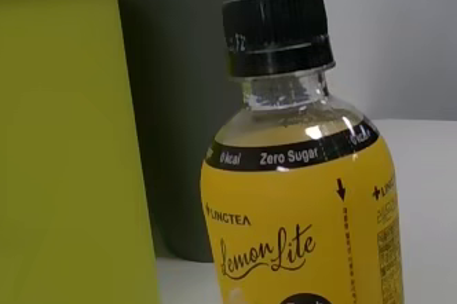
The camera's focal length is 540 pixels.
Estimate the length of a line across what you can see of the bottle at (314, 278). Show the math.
Actual size ~ 5.8 cm
Edge pixels: (222, 294), (400, 265)
Apparent size = sqrt((400 - 222)**2 + (294 - 265)**2) = 180 px
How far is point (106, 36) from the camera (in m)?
0.302
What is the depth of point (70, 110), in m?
0.281
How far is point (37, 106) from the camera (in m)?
0.265
